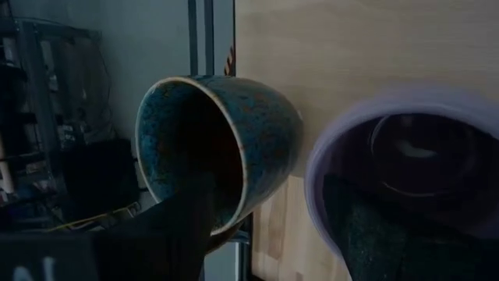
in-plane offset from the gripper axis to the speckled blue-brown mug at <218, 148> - 0.037 m left; 0.020 m down.
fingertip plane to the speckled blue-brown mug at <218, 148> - 0.098 m.
